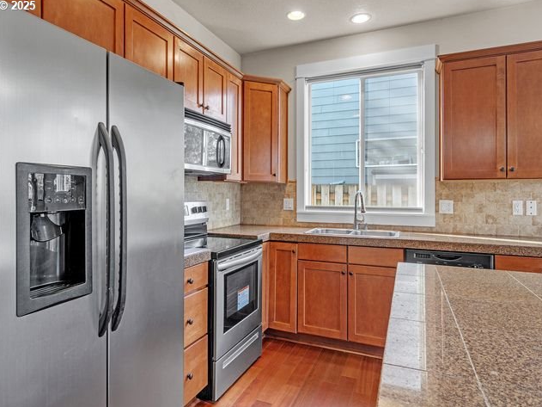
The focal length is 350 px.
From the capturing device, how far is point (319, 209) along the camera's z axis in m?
3.41

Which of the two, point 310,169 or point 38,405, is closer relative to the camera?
point 38,405

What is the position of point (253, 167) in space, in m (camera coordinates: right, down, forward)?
(-0.15, -0.32, 3.14)

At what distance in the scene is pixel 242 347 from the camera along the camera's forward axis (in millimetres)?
2327

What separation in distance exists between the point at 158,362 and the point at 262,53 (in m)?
3.05

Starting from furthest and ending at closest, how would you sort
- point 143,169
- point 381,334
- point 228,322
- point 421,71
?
point 421,71, point 381,334, point 228,322, point 143,169

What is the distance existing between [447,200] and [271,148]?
1.56 meters

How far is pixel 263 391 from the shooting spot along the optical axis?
2.18 metres

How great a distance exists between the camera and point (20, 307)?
3.09ft

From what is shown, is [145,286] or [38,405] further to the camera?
[145,286]

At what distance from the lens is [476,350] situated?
693 mm

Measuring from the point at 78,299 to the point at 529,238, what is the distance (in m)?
2.90

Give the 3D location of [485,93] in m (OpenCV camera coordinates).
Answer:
(1.55, -0.79, 2.53)

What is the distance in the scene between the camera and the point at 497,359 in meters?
0.65

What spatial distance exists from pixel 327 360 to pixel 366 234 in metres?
1.08

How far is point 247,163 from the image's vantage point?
312 cm

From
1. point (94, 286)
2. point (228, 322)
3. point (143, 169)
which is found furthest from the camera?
point (228, 322)

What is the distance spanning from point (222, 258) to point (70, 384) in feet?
3.50

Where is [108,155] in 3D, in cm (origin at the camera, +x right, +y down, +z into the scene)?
(-54, -16, 117)

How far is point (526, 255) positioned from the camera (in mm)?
2195

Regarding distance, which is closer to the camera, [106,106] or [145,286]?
[106,106]

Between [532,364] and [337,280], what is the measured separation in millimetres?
2077

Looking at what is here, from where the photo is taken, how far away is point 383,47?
3.11 meters
